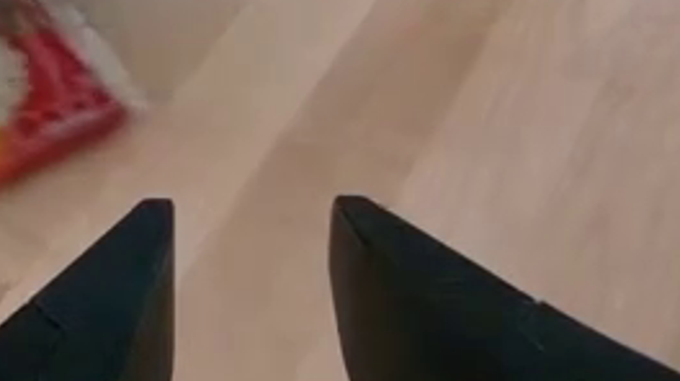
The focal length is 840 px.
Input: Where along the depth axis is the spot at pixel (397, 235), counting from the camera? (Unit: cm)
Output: 9.6 centimetres
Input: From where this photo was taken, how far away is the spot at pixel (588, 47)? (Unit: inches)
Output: 13.7 inches
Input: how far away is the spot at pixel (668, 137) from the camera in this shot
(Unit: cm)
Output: 32.5 centimetres
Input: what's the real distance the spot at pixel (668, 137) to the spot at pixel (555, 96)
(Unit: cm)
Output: 4.0 centimetres
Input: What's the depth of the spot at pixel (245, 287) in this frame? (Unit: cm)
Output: 27.3 centimetres
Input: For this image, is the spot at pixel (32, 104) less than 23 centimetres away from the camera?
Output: No
